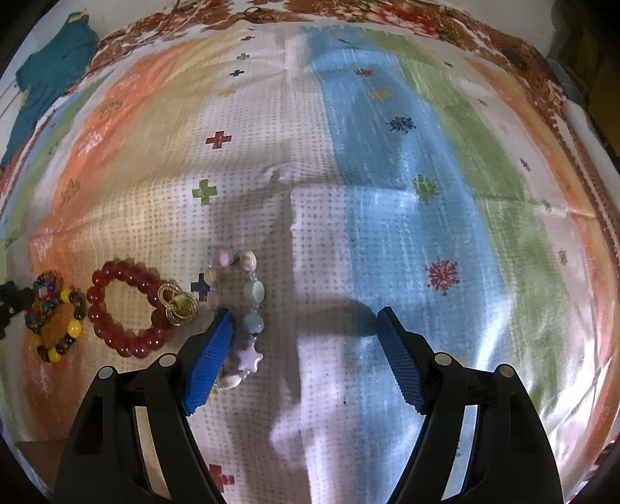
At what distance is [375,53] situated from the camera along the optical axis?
22.6 cm

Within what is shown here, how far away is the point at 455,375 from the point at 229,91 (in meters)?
0.26

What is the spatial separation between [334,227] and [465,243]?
8.9cm

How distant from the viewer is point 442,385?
0.193ft

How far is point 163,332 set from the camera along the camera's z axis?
10.9cm

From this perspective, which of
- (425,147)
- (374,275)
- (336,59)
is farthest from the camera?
(336,59)

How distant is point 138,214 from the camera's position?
0.420ft

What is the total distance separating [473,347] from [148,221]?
0.22 meters

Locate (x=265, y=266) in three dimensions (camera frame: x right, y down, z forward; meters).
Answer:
(-0.023, 0.007, 0.121)

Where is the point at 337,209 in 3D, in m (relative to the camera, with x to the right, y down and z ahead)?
(0.015, -0.024, 0.128)

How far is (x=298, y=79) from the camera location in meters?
0.19

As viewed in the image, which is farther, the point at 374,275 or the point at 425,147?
the point at 425,147

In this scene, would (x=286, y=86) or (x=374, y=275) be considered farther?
(x=286, y=86)

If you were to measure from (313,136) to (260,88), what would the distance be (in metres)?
0.09

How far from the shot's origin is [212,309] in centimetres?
11.5

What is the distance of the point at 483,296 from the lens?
0.398 feet

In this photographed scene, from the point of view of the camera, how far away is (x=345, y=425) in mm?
97

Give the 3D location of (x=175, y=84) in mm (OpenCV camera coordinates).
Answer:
(-159, -200, 195)

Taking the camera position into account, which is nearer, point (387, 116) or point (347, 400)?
point (347, 400)

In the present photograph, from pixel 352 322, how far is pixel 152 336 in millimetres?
111

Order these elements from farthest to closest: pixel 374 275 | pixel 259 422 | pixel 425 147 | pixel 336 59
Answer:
pixel 336 59 > pixel 425 147 > pixel 374 275 > pixel 259 422

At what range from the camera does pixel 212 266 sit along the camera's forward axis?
0.404ft

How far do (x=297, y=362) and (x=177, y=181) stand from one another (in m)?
0.13
